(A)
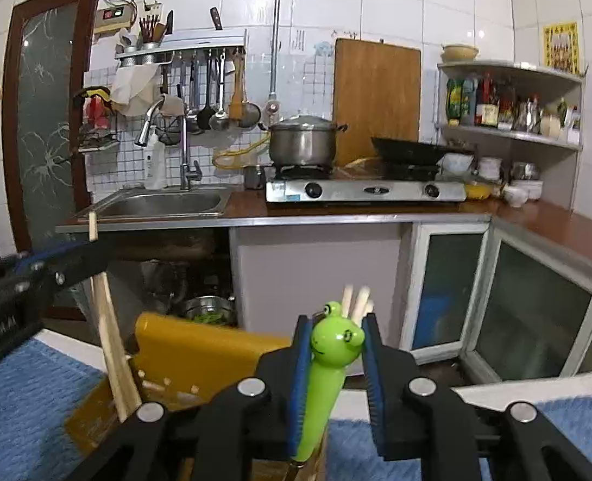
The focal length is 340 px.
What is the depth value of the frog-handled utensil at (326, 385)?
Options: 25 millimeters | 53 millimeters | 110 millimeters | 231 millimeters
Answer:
110 millimeters
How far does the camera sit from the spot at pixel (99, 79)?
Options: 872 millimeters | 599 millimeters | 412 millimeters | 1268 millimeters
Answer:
1268 millimeters
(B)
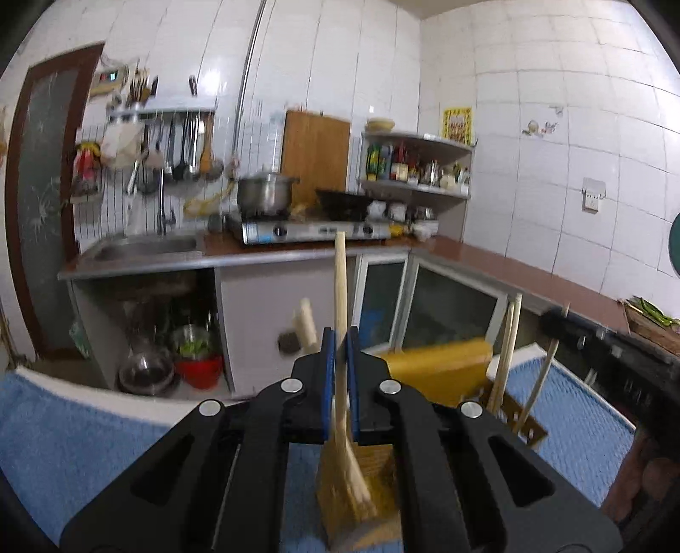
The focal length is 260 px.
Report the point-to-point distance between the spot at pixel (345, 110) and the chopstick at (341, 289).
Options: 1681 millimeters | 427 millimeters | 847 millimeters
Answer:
1681 millimeters
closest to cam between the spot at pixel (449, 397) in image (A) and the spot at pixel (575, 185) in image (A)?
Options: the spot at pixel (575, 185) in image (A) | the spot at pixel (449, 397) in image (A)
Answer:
the spot at pixel (449, 397) in image (A)
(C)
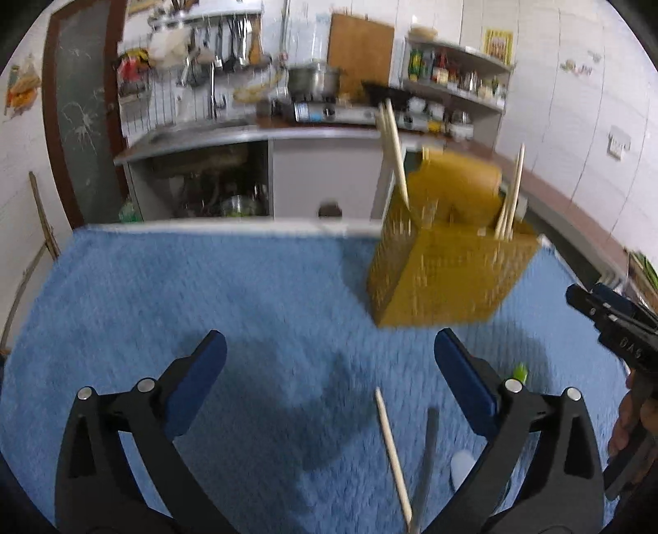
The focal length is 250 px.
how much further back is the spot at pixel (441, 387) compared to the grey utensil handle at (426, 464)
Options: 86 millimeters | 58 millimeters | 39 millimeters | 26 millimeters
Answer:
58 millimeters
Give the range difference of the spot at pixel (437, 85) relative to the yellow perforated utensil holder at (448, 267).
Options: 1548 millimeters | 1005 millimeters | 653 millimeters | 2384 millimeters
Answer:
1005 millimeters
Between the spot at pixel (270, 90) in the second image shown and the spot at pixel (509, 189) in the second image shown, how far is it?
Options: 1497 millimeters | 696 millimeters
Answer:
1497 millimeters
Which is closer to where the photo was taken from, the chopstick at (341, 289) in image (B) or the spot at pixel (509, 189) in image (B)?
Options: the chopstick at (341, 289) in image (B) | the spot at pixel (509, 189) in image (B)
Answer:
the chopstick at (341, 289) in image (B)
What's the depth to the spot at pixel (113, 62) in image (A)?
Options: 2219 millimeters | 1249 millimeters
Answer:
1249 millimeters
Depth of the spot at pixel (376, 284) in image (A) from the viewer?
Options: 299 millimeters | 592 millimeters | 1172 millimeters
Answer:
1172 millimeters
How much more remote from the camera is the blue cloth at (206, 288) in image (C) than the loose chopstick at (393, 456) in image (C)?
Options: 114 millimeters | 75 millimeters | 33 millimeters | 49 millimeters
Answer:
114 millimeters
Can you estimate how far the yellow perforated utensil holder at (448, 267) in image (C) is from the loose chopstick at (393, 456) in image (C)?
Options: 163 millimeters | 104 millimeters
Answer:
163 millimeters
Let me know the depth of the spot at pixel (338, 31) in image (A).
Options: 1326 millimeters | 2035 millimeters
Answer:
1326 millimeters
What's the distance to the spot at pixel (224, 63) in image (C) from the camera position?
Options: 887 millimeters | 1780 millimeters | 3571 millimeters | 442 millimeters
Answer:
887 millimeters
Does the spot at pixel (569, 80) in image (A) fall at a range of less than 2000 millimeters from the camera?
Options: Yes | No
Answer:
Yes
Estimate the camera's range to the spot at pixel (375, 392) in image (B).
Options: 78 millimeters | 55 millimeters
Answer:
78 millimeters
